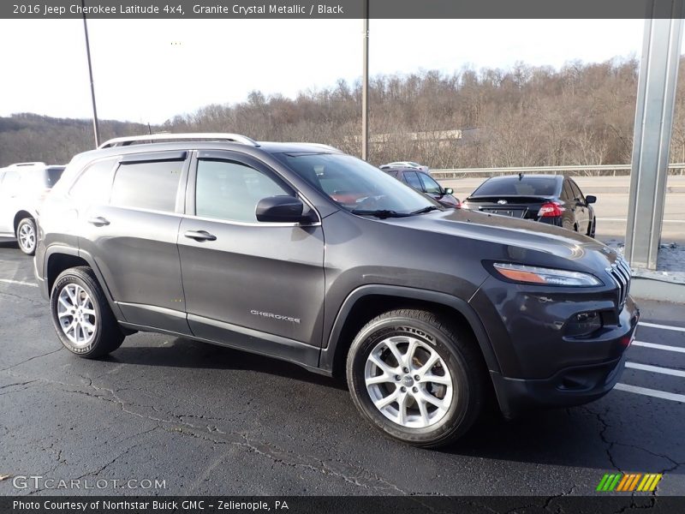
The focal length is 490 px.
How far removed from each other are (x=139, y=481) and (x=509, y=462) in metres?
2.07

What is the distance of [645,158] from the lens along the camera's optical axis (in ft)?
22.4

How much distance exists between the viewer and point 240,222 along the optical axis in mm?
3463

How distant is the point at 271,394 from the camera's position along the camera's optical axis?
3.70 metres

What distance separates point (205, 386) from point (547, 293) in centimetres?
262

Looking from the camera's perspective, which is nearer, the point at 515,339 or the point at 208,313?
the point at 515,339

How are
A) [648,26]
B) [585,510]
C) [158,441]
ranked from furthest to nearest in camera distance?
[648,26] > [158,441] > [585,510]

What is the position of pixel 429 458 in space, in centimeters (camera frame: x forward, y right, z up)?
(288, 51, -118)

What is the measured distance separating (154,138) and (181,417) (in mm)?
2349

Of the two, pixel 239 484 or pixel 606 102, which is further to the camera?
pixel 606 102

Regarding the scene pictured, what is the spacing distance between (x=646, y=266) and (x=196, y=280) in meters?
6.39

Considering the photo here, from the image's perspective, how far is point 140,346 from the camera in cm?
478

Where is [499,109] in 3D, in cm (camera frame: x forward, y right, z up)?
(5494, 1751, 1646)

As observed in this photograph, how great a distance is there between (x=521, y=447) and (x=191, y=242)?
8.51 feet

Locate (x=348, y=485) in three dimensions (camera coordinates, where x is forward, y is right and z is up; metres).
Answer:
(2.64, 0.03, -1.22)

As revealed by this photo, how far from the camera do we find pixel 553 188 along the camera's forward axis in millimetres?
7852

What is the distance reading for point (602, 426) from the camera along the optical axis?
3.22 meters

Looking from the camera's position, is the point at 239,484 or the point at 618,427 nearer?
the point at 239,484

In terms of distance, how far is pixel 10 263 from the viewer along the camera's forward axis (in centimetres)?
943

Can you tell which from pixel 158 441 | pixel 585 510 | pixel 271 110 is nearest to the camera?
pixel 585 510

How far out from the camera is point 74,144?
48.4 metres

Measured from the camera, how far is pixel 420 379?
292cm

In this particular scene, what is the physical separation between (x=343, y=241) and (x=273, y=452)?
4.40 feet
